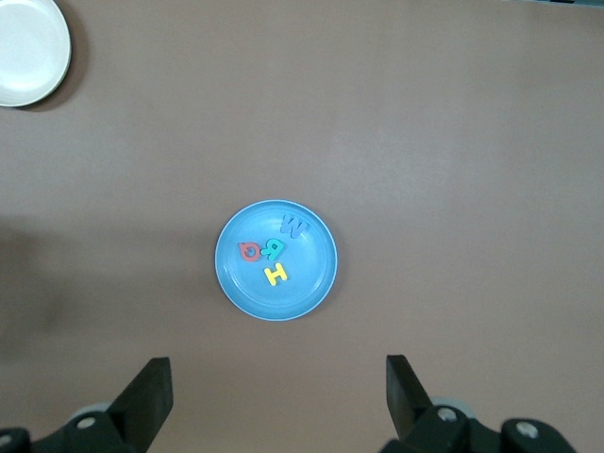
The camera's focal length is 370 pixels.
The camera sees the round blue plastic plate at [276, 249] at a depth of 60 centimetres.
Centering the tool tip on the round blue plastic plate at [276, 249] calls for a sideways translation of 3 centimetres left.
